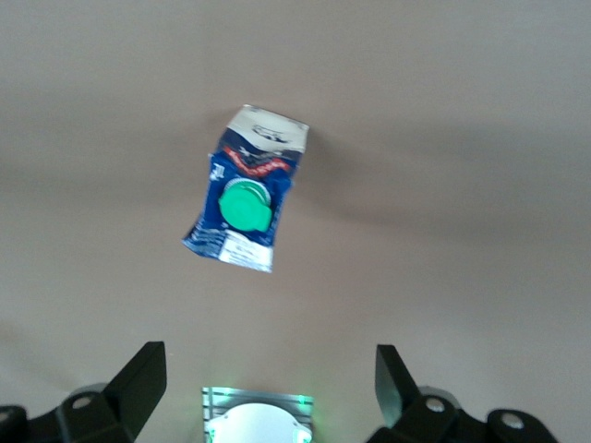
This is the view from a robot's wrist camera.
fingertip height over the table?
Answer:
29 cm
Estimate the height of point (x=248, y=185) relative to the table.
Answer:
19 cm
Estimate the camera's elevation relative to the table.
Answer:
41 cm
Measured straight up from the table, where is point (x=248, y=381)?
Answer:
0 cm
